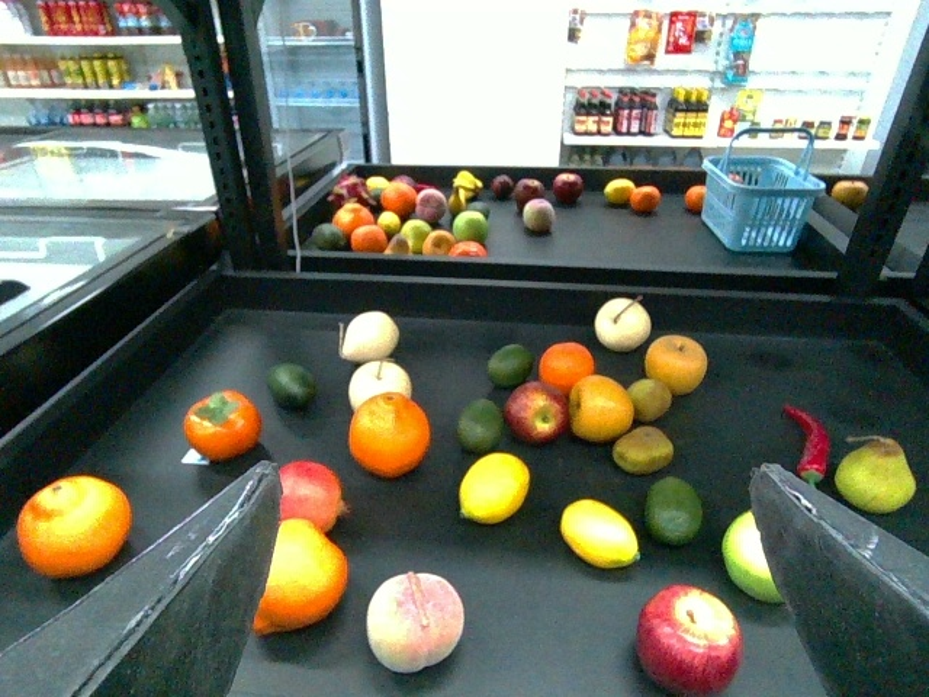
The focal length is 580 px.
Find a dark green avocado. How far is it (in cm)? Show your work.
Location: (672, 510)
Edge pixels: (674, 477), (674, 545)
Size in pixels = 545 - 477 = 68 px
True size ≈ 7.3 cm
Distance from the camera = focal length · true size / size in pixels = 580 · 7.3 / 68 = 62.3 cm
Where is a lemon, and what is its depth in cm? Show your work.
Location: (598, 532)
Edge pixels: (569, 505), (629, 566)
Size in pixels = √((629 - 569)² + (566 - 505)²) = 86 px
True size ≈ 8.3 cm
Distance from the camera = focal length · true size / size in pixels = 580 · 8.3 / 86 = 56.0 cm
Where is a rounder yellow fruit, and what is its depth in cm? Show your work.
Location: (495, 488)
Edge pixels: (482, 523), (506, 453)
Size in pixels = √((506 - 482)² + (523 - 453)²) = 74 px
True size ≈ 8.1 cm
Distance from the camera = focal length · true size / size in pixels = 580 · 8.1 / 74 = 63.5 cm
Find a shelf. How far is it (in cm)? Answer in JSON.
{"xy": [871, 363], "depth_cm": 89.9}
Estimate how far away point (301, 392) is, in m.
0.793
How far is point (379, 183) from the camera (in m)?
1.653
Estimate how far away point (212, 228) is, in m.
1.088
